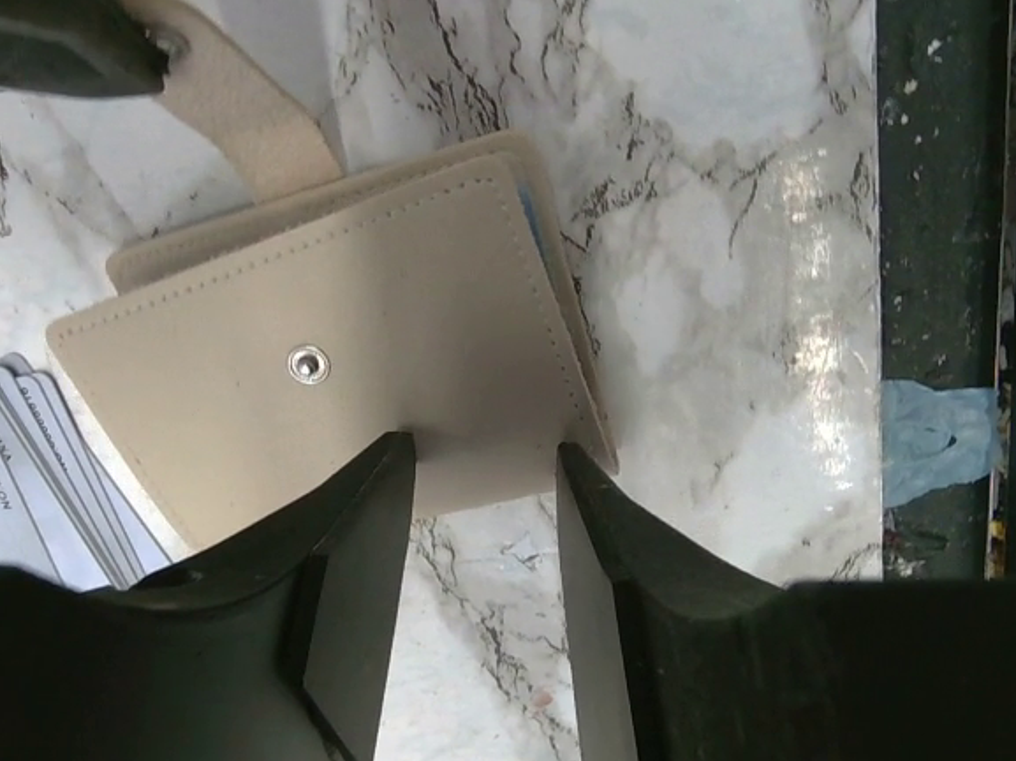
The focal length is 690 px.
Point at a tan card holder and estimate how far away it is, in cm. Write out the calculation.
Location: (382, 314)
Edges: (107, 431), (577, 296)
Apparent size = √((577 − 107)² + (431 − 296)²) = 489 px
True size ≈ 10.7 cm
Distance = focal length × true size / apparent size = 690 × 10.7 / 489 = 15.1 cm
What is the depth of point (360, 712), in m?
0.100
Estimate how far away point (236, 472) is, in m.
0.155
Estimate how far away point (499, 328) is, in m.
0.139
